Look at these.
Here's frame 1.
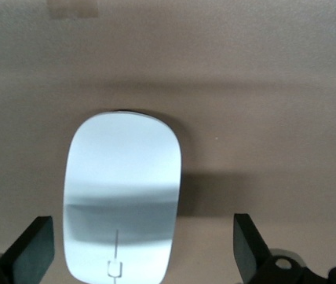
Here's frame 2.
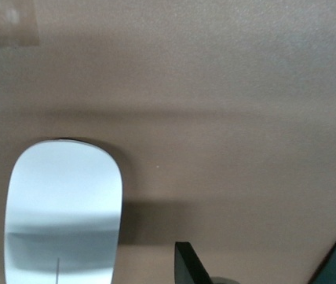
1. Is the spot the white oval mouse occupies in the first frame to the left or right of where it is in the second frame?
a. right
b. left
a
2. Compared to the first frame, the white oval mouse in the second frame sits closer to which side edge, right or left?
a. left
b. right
a
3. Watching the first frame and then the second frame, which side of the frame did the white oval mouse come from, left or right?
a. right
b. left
a
